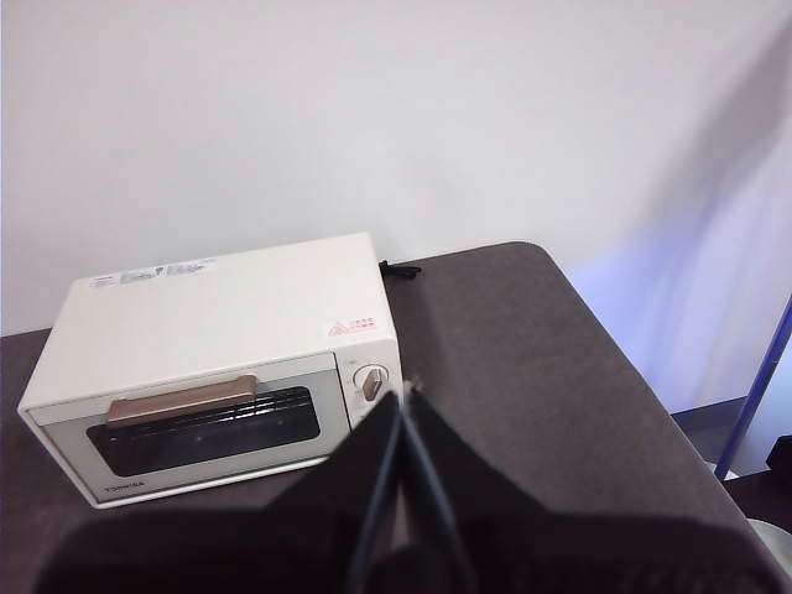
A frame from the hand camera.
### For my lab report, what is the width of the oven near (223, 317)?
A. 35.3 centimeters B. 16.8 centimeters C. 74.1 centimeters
A. 35.3 centimeters

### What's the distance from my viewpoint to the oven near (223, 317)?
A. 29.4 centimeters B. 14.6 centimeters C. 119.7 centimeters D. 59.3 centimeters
D. 59.3 centimeters

